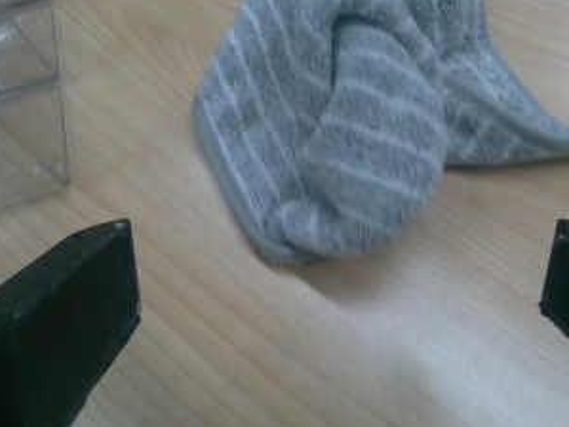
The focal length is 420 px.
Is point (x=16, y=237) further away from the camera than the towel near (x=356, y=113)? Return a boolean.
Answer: true
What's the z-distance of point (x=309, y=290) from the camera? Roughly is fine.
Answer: 18 centimeters
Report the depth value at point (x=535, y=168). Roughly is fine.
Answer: 19 centimeters
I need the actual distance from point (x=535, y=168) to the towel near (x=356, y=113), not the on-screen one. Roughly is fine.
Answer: 11 centimeters
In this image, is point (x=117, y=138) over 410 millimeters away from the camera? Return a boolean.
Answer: false
